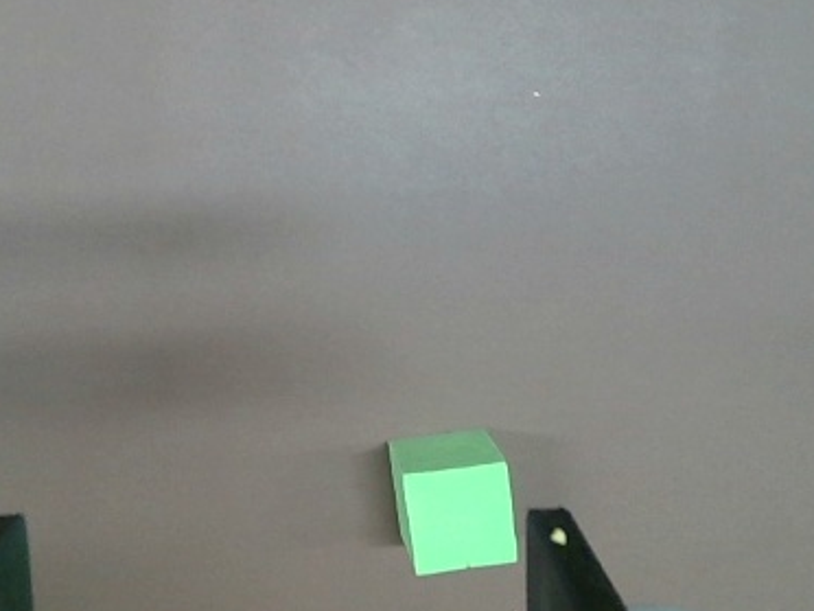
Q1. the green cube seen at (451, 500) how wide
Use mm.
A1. Roughly 65 millimetres.

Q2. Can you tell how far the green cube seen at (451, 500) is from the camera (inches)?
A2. Close to 18.6 inches.

